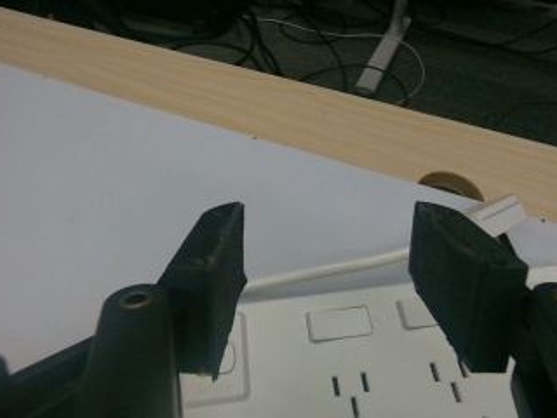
camera to the spot at (514, 94) distance pls -> Looks like 49.7 inches.
Work out how far the spot at (550, 305) is from the camera's viewpoint. -> 2.5 inches, roughly.
Measure the spot at (474, 68) to the spot at (550, 305), straight line. -> Roughly 60.7 inches in a straight line.
the spot at (510, 70) further from lens than the spot at (221, 107)
True or false? -> true
Checking: how far is the spot at (474, 68) from my camera right now? -> Roughly 53.0 inches.
